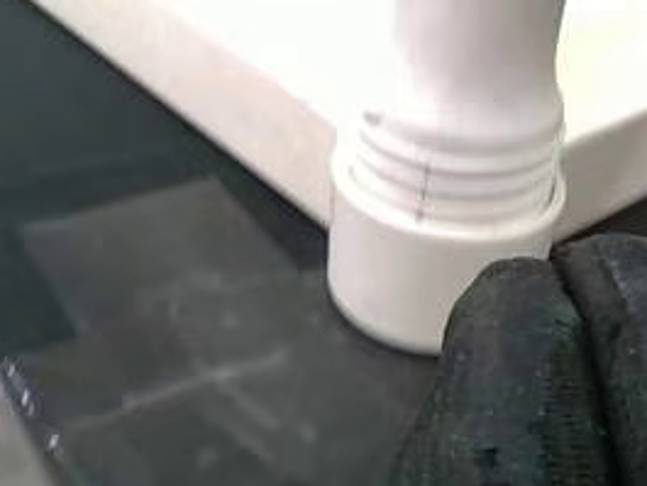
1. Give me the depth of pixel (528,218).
0.199 m
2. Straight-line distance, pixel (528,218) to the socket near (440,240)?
0.019 m
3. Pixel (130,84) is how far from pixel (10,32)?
0.054 m
